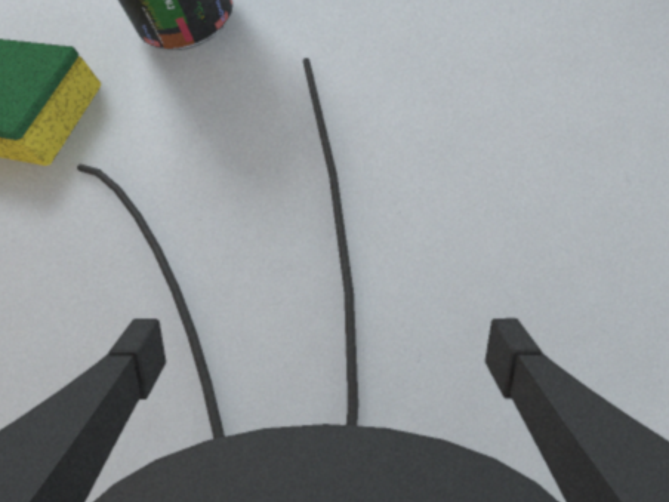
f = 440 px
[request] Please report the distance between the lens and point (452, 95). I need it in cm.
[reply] Depth: 23.6 cm.
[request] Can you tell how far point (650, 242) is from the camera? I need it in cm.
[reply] 19.0 cm or so.
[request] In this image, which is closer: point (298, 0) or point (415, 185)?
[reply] Looks like point (415, 185).
